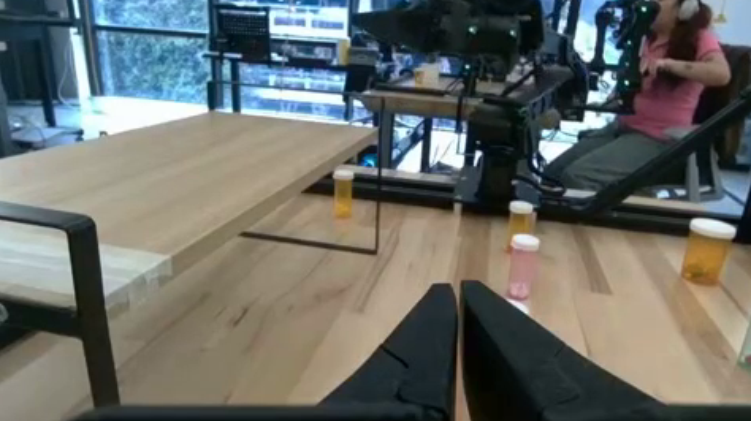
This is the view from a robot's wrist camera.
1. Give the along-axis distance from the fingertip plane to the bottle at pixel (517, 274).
around 372 mm
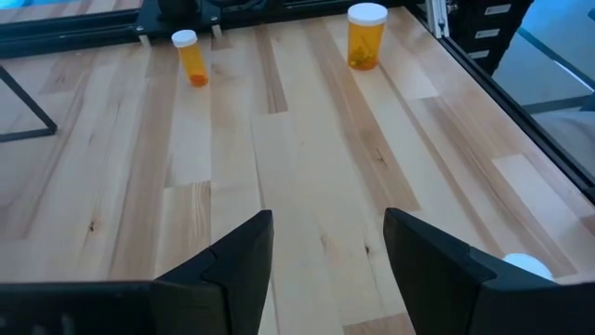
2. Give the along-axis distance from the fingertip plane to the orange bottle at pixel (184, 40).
around 264 mm
